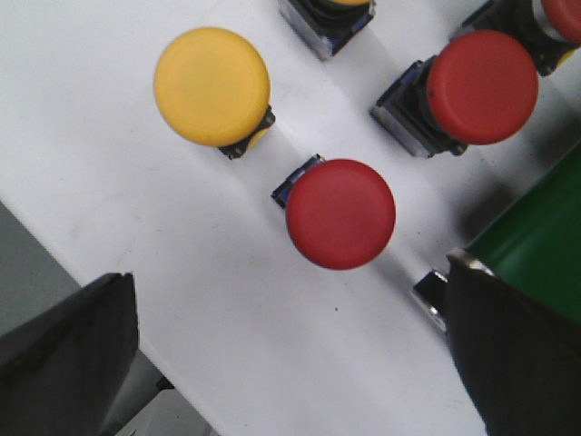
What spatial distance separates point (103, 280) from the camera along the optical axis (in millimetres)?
90

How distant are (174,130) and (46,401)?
0.317ft

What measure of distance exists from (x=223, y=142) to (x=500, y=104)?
0.095 meters

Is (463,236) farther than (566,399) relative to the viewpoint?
Yes

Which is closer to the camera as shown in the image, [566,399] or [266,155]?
[566,399]

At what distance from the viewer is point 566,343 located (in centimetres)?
6.8

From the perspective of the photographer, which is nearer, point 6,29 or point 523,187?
point 6,29

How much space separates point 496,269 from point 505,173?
0.291ft

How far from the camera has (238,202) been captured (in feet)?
0.730

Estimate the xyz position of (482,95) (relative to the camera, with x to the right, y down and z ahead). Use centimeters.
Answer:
(6.5, -3.5, 15.3)

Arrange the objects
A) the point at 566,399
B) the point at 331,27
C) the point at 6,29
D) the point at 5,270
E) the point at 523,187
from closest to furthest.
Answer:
the point at 566,399 < the point at 331,27 < the point at 6,29 < the point at 523,187 < the point at 5,270

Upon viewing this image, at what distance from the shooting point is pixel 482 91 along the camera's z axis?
152mm

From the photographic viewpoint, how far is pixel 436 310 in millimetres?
161

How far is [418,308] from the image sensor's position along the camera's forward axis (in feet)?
0.763

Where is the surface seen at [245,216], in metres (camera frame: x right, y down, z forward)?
(-0.023, 0.009, 0.223)

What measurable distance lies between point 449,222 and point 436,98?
96 mm

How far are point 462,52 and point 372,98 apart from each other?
0.076m

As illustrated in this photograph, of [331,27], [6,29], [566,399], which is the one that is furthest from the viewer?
[6,29]

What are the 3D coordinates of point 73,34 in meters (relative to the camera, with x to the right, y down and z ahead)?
(-0.103, -0.077, 0.213)

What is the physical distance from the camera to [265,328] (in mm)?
226

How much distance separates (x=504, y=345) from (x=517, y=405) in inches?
0.40

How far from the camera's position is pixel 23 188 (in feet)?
0.703

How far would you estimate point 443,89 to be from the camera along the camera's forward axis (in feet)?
0.500
